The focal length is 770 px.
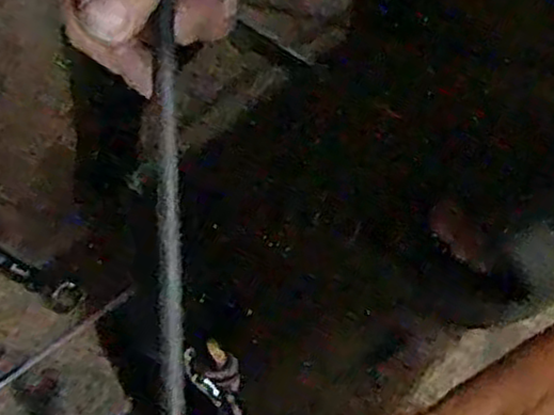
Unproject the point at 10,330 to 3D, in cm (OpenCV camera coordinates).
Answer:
(-18.6, 8.6, 54.7)

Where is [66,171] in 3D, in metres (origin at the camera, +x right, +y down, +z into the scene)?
(-0.155, -0.027, 0.578)

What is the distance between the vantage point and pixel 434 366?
53.0cm

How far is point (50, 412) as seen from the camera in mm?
530

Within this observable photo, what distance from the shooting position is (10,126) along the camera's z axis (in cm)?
59.4

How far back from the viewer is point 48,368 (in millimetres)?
536

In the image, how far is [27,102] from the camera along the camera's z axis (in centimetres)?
59.7

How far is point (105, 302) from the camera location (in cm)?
54.2

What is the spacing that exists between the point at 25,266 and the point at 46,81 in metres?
0.143

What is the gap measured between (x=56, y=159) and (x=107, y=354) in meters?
0.152

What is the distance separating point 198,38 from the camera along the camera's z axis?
1.106ft

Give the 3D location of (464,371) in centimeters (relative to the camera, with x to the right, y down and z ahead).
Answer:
(13.0, 11.3, 52.3)

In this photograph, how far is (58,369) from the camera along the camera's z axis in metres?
0.535

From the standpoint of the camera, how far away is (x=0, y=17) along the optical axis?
0.615 metres

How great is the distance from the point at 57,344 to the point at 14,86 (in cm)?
20.2

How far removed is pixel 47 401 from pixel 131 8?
1.101ft
